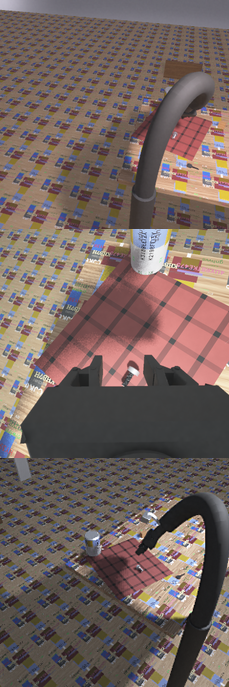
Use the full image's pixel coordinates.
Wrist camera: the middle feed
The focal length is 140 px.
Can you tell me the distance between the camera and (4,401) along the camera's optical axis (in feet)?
3.54

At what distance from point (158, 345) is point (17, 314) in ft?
4.70

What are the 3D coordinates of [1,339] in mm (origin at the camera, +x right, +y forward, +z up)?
(-994, 1233, 40)

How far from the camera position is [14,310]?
4.248ft

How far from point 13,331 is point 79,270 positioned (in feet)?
2.67

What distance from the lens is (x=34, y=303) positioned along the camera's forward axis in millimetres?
1285

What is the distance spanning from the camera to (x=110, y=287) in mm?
321

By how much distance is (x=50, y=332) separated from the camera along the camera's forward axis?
1.19 metres

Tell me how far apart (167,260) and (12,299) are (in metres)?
1.51

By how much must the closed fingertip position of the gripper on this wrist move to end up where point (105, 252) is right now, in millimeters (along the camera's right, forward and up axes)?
(-32, 200, 253)

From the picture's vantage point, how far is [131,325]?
0.29m

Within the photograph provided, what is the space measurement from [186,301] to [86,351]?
230 mm

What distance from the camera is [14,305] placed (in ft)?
4.30

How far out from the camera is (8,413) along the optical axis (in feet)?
3.45

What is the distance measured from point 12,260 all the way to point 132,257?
175.9cm

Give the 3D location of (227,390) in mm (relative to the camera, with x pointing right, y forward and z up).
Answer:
(193, 238, -79)

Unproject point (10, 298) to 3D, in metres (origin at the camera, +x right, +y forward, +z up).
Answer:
(-0.998, 1.340, 0.432)

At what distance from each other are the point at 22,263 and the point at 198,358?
1831 millimetres

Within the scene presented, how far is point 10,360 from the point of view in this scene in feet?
3.83
